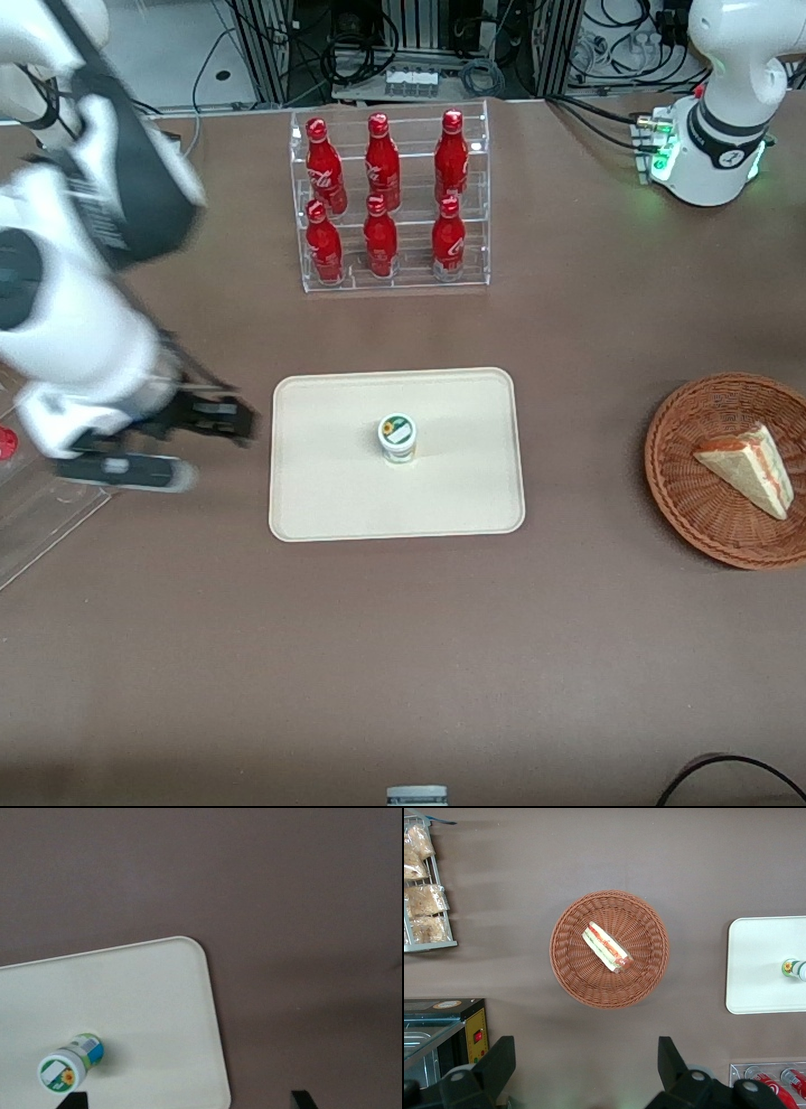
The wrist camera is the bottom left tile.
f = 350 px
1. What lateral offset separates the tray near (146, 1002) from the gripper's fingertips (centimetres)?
8.6 left
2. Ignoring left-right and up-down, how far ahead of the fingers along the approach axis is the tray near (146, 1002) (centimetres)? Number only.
33.1
